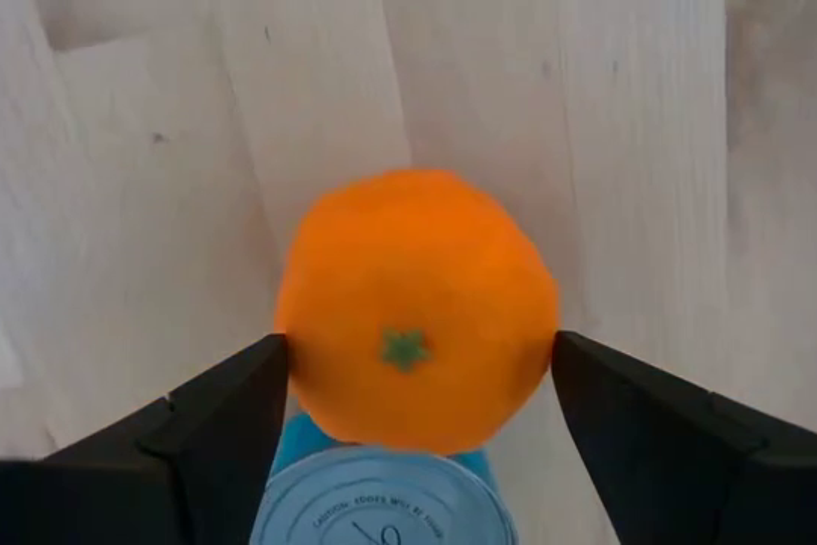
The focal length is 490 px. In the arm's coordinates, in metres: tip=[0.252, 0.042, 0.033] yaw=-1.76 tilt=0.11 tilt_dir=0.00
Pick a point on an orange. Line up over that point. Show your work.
Orange: at (413, 312)
Going straight down, the gripper lands at: (428, 351)
Offset right in the image ≈ -0.004 m
Offset up in the image ≈ 0.011 m
Image right, in the arm's axes = (cos(yaw), sin(yaw)) = (cos(-1.76), sin(-1.76)) = (-0.188, -0.982)
Image up, in the arm's axes = (-sin(yaw), cos(yaw)) = (0.982, -0.188)
Move = offset right × image right + offset up × image up = -0.004 × (-0.188, -0.982) + 0.011 × (0.982, -0.188) = (0.012, 0.002) m
Target = tip + move = (0.252, 0.042) + (0.012, 0.002) = (0.264, 0.044) m
Distance to move = √(0.012² + 0.002²) = 0.012 m
Lined up to begin with (within 0.02 m)? 0.012 < 0.02, so yes
